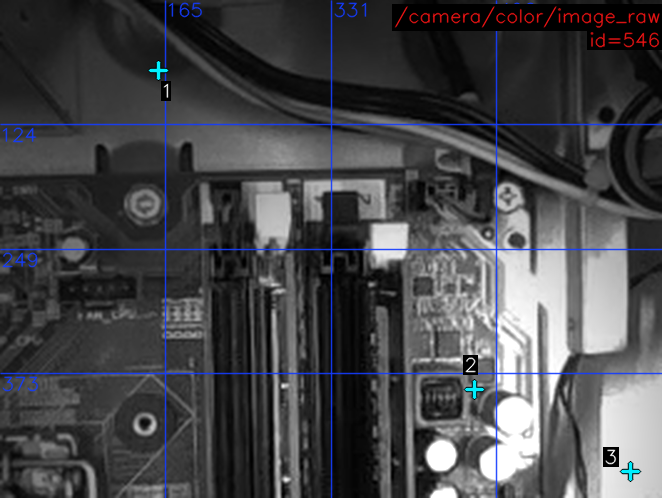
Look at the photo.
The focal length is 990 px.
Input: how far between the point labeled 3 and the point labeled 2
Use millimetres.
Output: Straight line: 51 mm.
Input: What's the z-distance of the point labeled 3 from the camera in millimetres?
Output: I'd estimate 226 mm.
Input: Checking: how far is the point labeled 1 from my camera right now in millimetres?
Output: I'd estimate 204 mm.
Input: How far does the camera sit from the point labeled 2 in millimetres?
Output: Estimated at 201 mm.
